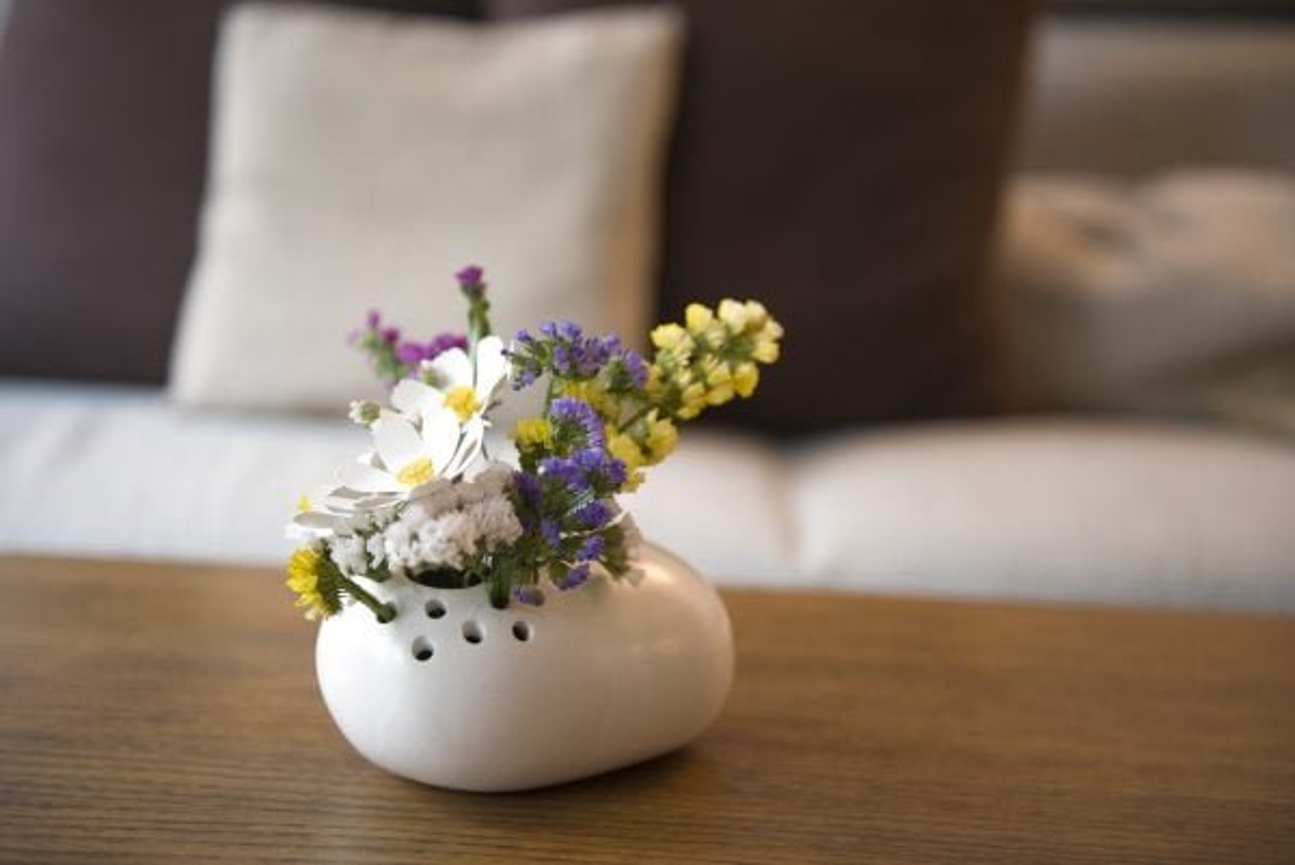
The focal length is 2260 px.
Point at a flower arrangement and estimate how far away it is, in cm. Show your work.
Location: (555, 449)
Opposite edges: (288, 566), (775, 324)
Size in the image = √((775 - 288)² + (566 - 324)²) = 544 px
Real size ≈ 16.7 cm
Depth = focal length × real size / size in the image = 2260 × 16.7 / 544 = 69.4 cm
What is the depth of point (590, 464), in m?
0.677
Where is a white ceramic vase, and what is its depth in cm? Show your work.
Location: (527, 676)
Opposite edges: (324, 697), (730, 658)
Size in the image = √((730 - 324)² + (697 - 658)²) = 408 px
Real size ≈ 12.8 cm
Depth = focal length × real size / size in the image = 2260 × 12.8 / 408 = 70.9 cm
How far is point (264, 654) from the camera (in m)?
0.835
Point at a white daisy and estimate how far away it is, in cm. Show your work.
Location: (411, 456)
Opposite edges: (342, 484), (469, 432)
Size in the image = √((469 - 342)² + (484 - 432)²) = 137 px
Real size ≈ 4.2 cm
Depth = focal length × real size / size in the image = 2260 × 4.2 / 137 = 69.3 cm
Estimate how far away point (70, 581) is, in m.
0.917
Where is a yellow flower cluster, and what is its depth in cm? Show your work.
Location: (713, 357)
Opposite edges: (655, 393), (771, 318)
Size in the image = √((771 - 655)² + (393 - 318)²) = 138 px
Real size ≈ 4.4 cm
Depth = focal length × real size / size in the image = 2260 × 4.4 / 138 = 72.1 cm
